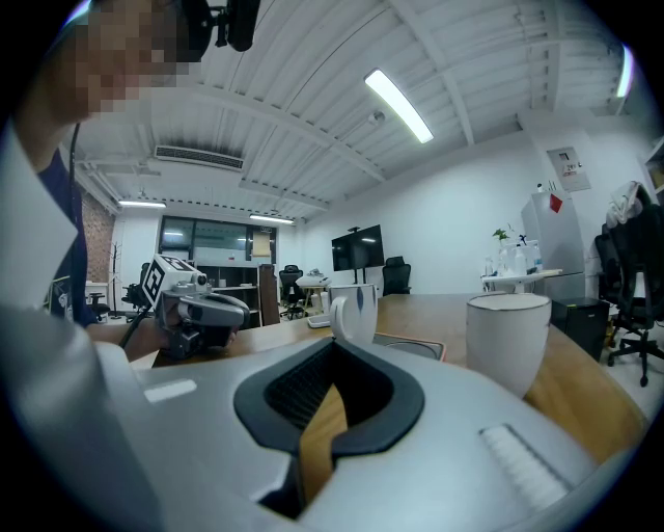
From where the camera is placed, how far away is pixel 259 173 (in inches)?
107.15

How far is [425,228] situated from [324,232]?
9.037 ft

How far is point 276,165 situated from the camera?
2.590m

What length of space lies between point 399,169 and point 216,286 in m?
3.545

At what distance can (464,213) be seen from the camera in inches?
73.78

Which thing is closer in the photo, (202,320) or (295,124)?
(202,320)

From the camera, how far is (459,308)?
421 mm

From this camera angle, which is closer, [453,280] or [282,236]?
[453,280]

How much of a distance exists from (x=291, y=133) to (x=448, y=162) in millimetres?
2552

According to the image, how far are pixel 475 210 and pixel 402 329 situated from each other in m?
2.504

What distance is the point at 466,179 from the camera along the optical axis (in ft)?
5.932

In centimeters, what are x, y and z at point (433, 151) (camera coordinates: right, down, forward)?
(170.8, -194.7, 214.8)

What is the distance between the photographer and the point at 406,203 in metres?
2.618

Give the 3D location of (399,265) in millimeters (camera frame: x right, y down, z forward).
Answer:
(1055, 59, 2473)

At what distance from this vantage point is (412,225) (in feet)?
8.283

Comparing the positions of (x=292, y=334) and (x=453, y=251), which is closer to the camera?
(x=292, y=334)

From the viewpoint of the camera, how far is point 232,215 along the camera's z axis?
13.312 feet

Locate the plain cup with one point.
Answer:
[505,338]
